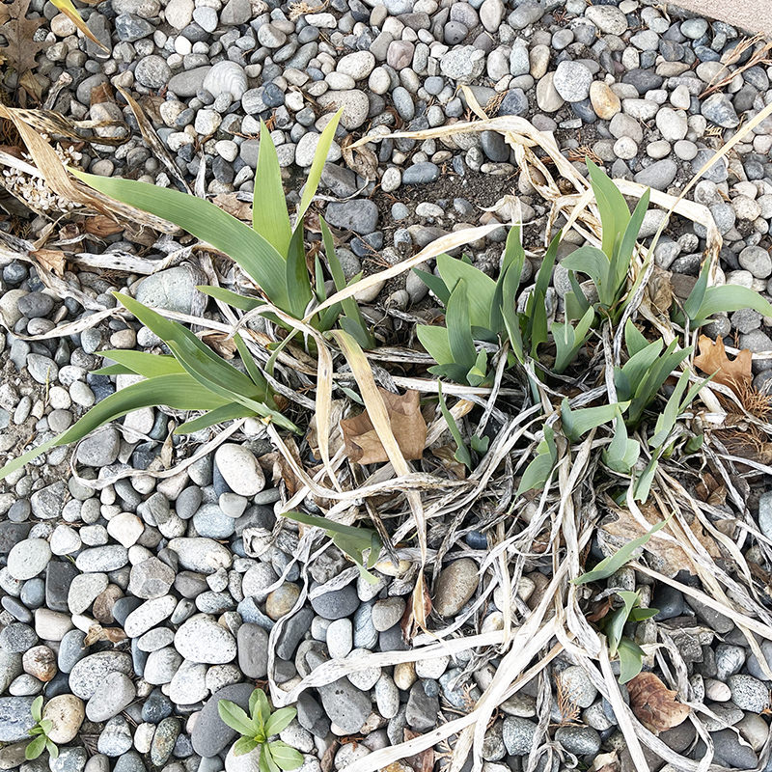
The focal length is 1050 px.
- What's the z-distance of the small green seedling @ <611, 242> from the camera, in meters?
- Around 0.857 meters.
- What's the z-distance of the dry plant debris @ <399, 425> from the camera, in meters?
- Around 0.859 meters.
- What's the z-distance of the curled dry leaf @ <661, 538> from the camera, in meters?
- Around 0.870 meters.
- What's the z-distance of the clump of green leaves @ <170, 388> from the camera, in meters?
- Around 0.801 meters.
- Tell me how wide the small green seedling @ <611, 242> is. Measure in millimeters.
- The small green seedling @ <611, 242>: about 57 millimeters.
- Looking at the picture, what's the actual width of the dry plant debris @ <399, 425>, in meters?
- I'd estimate 0.063 meters.
